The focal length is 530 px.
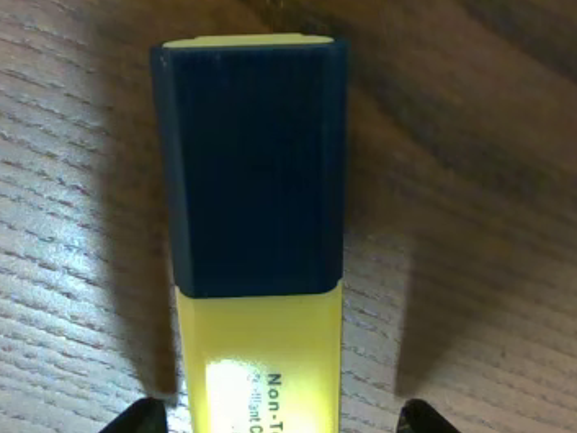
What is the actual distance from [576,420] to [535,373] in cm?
1.6

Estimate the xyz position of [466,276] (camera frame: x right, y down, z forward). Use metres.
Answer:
(0.031, 0.011, 0.093)

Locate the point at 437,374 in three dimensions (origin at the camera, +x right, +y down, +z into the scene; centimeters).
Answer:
(2.8, 3.0, 10.0)

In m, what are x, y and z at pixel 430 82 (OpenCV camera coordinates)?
(0.021, -0.020, 0.081)

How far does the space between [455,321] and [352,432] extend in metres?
0.031

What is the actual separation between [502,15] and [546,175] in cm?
2.6

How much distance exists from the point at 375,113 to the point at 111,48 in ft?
0.130

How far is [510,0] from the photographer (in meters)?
0.077

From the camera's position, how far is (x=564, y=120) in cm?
8.4

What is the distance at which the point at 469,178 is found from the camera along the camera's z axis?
3.41 inches

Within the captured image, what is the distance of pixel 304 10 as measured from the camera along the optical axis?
76 millimetres

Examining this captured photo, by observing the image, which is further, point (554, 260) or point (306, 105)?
point (554, 260)

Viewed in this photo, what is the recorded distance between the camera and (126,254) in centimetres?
8.8

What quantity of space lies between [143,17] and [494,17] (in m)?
0.050

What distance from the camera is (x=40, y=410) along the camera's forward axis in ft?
0.322

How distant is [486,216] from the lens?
8.9 cm

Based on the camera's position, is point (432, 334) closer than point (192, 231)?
No

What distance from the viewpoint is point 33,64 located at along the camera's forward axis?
77 mm

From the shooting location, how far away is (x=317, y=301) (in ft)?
0.242

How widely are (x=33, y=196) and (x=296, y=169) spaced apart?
4.5 cm

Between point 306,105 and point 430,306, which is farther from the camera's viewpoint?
point 430,306
